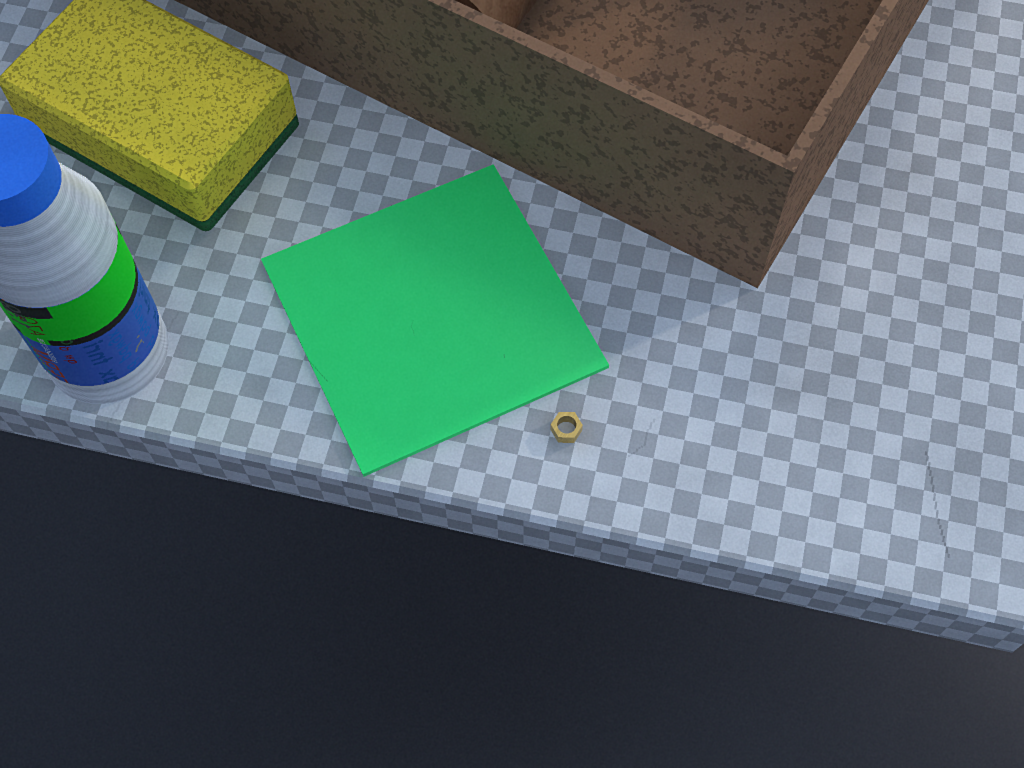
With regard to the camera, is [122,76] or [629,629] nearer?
[122,76]

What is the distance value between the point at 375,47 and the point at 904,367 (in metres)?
0.23

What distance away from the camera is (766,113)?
1.776 ft

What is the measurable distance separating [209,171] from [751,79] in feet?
0.70

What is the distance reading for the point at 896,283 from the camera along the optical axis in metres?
0.51

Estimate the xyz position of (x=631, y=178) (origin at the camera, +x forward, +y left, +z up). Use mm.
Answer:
(496, -43, 73)

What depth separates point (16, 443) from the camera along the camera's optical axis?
1.29 metres

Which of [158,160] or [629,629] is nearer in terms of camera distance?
[158,160]

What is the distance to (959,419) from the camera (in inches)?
19.21

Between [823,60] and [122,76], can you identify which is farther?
[823,60]

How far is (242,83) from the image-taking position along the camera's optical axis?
1.686 ft

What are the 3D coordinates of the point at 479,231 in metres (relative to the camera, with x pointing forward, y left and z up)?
(0.519, 0.012, 0.057)

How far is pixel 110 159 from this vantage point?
51.5cm

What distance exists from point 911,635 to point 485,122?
838 mm

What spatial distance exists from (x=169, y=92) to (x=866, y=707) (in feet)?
2.89

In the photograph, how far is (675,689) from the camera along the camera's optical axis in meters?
1.19

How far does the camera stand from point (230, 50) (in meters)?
0.52
